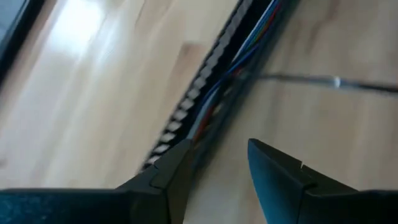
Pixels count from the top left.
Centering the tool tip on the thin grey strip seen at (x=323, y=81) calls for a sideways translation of 12 cm right.
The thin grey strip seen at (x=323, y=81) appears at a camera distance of 22 cm.
